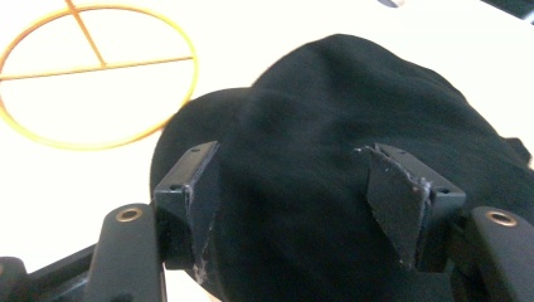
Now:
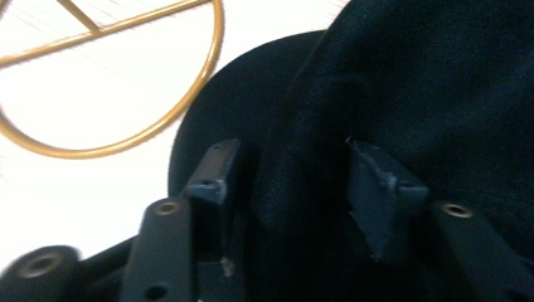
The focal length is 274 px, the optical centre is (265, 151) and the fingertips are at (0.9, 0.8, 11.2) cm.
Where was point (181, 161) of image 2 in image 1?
[163, 162]
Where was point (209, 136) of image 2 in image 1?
[192, 139]
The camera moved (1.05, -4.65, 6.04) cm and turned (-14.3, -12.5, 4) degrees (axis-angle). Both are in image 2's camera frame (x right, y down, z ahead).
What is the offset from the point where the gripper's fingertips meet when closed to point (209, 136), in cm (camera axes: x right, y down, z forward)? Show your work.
Same point in image 1: (192, 139)
Lens distortion: small
With the camera's turn undone = (192, 139) rotated by (14.3, 12.5, -4) degrees = (249, 73)
Disparity in y = 73 - 136 = -63 px
Pixels from centre = 73 - 151 = -78 px
Depth = (focal length × move down - pixels from centre × move ahead) / disparity = (274 × (-4.65) - (-78) × 6.04) / (-63) = (-1274.1 - (-471.12)) / (-63) = -802.98 / (-63) = 12.7 cm
Right of the camera = (x - centre x) × depth / focal length = (209 - 265) × 12.7 / 274 = -2.6 cm
Down from the camera = (y - centre y) × depth / focal length = (136 - 151) × 12.7 / 274 = -0.7 cm
From the fingertips = (right, down, depth) - fingertips = (-2.6, -0.7, 12.7) - (0.9, 0.8, 11.2) = (-3.5, -1.5, 1.5) cm
If I closed now, would that point be between the fingertips? no
